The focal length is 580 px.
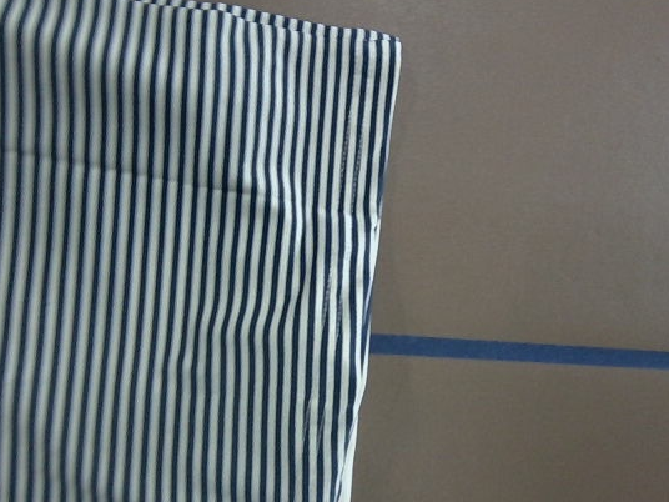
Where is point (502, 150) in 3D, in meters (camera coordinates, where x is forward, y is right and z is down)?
(0.299, 0.088, -0.052)

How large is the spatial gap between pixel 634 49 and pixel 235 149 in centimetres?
22.5

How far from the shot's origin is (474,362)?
295 mm

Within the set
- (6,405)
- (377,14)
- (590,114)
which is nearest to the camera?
(6,405)

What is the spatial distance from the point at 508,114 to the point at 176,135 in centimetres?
16.7

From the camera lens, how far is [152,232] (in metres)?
0.27

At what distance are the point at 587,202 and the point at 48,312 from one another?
271mm

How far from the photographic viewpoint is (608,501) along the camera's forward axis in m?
0.31

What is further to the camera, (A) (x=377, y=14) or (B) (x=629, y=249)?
(B) (x=629, y=249)

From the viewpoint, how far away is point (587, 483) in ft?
1.00

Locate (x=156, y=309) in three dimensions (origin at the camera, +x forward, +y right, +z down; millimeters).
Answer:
(264, -81, 26)

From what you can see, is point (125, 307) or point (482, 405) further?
point (482, 405)

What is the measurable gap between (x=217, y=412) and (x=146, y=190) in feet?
0.35

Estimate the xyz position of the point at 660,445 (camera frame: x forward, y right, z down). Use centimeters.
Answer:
(31.4, 18.2, 10.8)

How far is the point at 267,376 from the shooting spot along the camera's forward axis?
0.888 feet

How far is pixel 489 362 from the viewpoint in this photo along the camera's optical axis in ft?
0.97

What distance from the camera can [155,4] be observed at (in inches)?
10.41

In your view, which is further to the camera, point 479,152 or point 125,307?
point 479,152

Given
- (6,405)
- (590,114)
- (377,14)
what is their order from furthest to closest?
(590,114) > (377,14) > (6,405)

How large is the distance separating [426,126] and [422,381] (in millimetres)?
129

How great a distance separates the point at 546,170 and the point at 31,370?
0.27 metres

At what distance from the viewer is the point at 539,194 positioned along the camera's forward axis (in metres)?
0.30

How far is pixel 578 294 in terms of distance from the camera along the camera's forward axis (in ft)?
1.00
